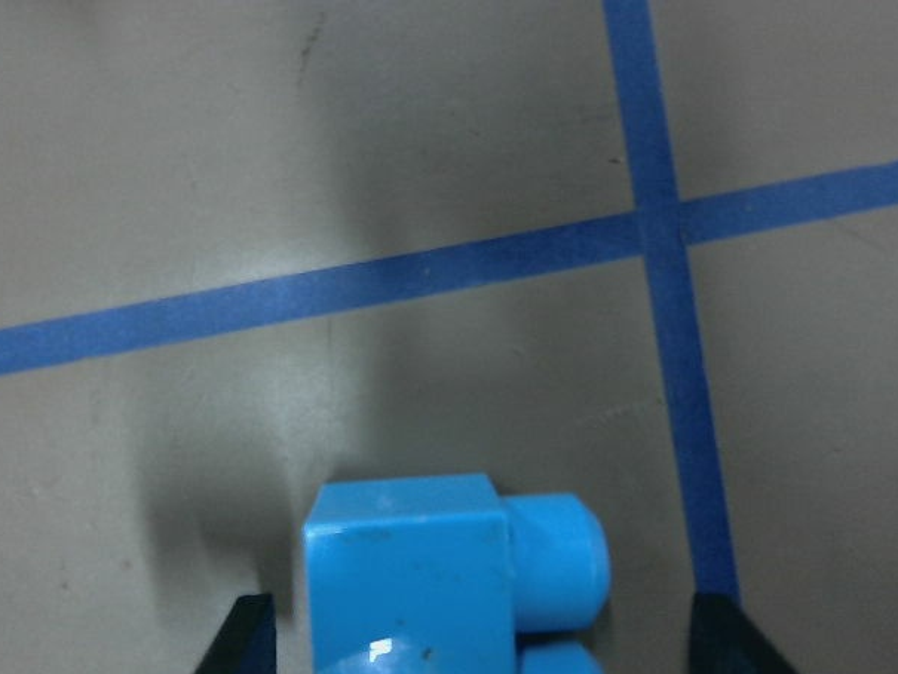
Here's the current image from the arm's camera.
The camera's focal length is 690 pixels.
The arm brings its fingertips to the light-blue block at x=431, y=594 by translating the gripper 0.5 inches left, 0.7 inches up and 1.2 inches back.
